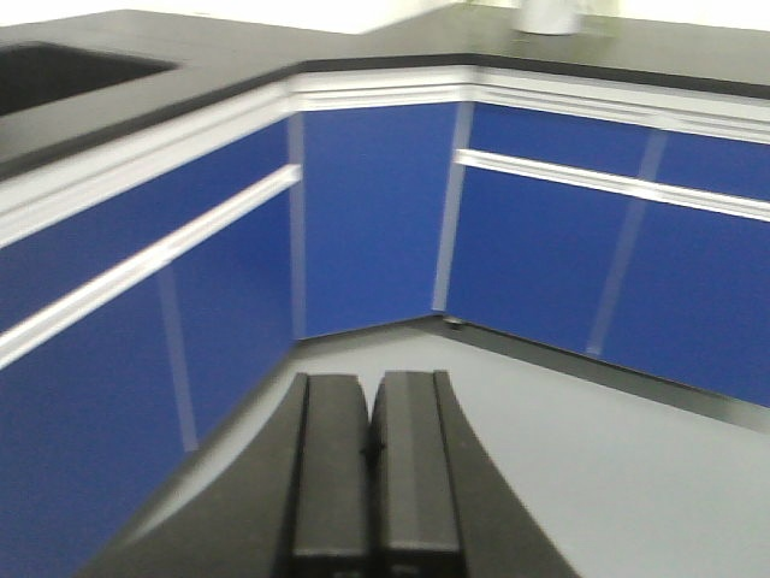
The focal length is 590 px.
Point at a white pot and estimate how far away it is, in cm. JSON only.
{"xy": [533, 21], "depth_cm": 140.2}
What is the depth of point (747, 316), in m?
1.250
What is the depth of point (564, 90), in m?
1.196
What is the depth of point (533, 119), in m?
1.260
